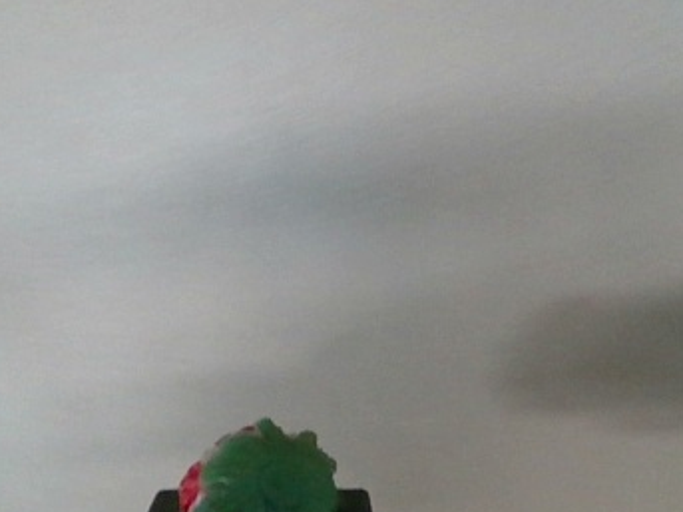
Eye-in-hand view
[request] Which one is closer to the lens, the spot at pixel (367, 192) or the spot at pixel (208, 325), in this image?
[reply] The spot at pixel (367, 192)
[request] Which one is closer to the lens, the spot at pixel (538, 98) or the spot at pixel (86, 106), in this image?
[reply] The spot at pixel (538, 98)
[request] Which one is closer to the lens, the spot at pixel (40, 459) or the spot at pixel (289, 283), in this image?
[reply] The spot at pixel (289, 283)
